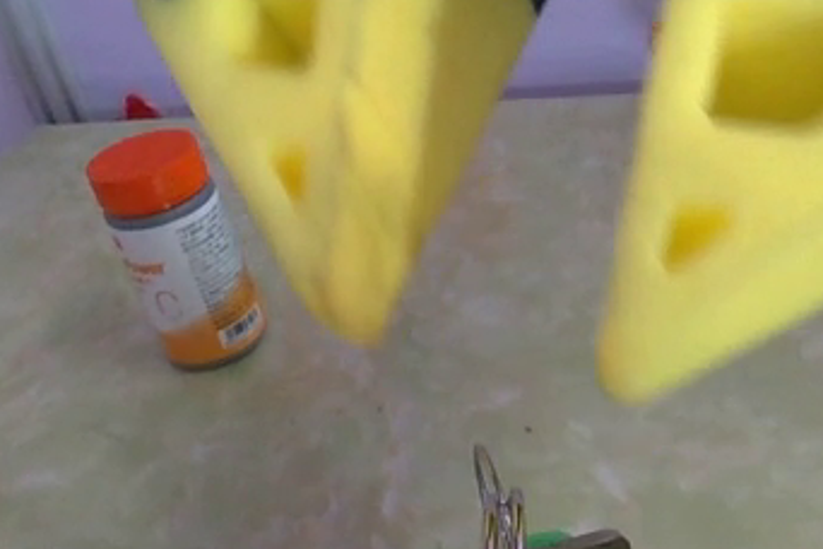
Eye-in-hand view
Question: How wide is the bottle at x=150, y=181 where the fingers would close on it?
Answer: approximately 50 mm

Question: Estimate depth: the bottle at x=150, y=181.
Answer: approximately 417 mm

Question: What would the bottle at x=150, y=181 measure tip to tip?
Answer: approximately 116 mm

